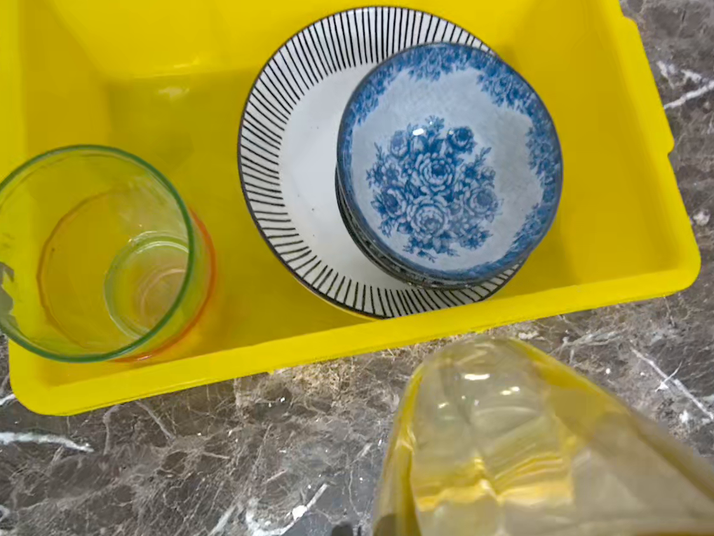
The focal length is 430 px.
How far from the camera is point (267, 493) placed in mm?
277

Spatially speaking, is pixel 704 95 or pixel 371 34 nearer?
pixel 371 34

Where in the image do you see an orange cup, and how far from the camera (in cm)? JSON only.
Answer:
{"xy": [203, 272], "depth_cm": 19.6}

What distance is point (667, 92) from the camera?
39.6 cm

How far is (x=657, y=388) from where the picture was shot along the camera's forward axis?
0.321m

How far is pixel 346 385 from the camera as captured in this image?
301mm

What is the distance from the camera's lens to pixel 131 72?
1.097 ft

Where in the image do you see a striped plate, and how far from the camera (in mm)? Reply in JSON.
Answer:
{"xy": [291, 192], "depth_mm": 291}

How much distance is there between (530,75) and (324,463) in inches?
12.86

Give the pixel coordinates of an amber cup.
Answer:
(554, 489)

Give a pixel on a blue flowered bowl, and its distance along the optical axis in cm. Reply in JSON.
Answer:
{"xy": [450, 165], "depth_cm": 26.6}

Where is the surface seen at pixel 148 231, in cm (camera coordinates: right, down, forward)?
(-12.1, -1.9, 25.7)

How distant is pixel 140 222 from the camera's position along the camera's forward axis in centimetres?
24.8

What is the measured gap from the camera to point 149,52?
0.323 m

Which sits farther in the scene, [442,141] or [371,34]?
[371,34]

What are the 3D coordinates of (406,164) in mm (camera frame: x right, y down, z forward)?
(30, -56, 262)

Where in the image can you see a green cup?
(82,251)

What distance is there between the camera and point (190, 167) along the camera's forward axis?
0.327 meters

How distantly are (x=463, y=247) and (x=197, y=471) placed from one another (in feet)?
0.720

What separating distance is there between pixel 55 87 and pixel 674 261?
37.2 centimetres

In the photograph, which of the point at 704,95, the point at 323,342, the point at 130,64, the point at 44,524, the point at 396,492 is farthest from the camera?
the point at 704,95

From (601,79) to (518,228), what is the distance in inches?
5.33
